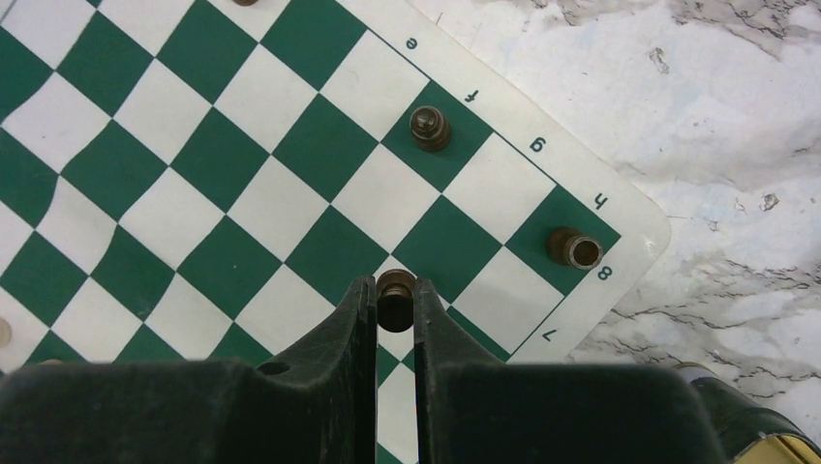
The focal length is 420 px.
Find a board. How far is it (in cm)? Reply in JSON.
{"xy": [221, 183], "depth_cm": 20.2}
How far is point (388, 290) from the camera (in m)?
0.136
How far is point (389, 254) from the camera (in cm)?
19.8
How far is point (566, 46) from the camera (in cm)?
18.5
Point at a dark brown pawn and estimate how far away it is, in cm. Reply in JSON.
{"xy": [429, 123], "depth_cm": 15.3}
